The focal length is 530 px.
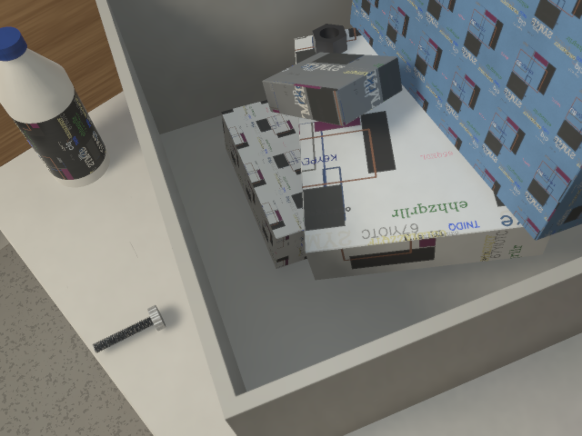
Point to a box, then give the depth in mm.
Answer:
(334,86), 411 mm

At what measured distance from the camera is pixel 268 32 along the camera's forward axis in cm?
57.2

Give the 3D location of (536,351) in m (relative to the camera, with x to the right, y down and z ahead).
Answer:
(0.224, 0.123, 0.481)

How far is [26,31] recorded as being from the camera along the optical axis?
0.687m

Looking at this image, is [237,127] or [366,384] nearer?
[366,384]

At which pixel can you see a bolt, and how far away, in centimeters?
(133, 330), 49.4 centimeters

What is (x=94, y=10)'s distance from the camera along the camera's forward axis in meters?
0.735

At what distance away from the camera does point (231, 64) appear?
59.0 cm

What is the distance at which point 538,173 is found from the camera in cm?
36.1

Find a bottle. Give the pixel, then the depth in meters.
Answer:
[49, 113], 0.506 meters

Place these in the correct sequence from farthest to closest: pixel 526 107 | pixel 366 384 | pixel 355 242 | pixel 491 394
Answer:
pixel 491 394 > pixel 355 242 > pixel 526 107 > pixel 366 384

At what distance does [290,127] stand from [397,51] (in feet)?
0.433

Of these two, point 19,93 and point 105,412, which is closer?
point 19,93

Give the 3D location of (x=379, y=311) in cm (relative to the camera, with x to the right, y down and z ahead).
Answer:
(8.6, 9.0, 50.7)

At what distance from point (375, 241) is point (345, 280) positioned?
0.387 feet

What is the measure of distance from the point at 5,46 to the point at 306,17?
0.983 ft

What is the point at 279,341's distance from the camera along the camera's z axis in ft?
1.626

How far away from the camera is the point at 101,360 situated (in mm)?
496

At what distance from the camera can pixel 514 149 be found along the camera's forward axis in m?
0.378

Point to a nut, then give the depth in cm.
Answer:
(330, 39), 52.2 cm

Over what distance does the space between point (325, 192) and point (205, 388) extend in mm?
209
